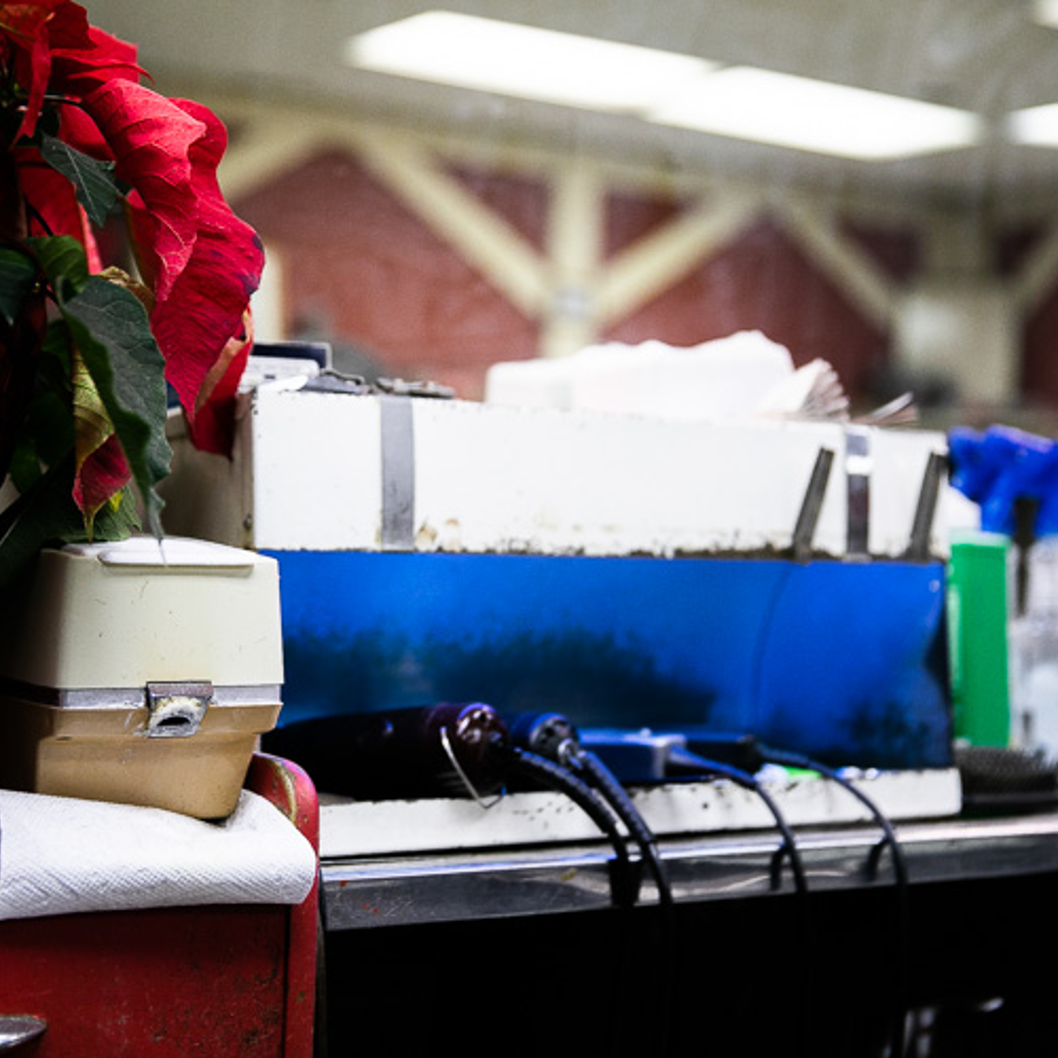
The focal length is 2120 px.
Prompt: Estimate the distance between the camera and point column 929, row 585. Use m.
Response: Around 1.35 metres.

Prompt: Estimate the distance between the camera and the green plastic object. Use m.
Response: Around 1.42 metres.

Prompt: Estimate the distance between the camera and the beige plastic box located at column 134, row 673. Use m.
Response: Around 0.99 metres.

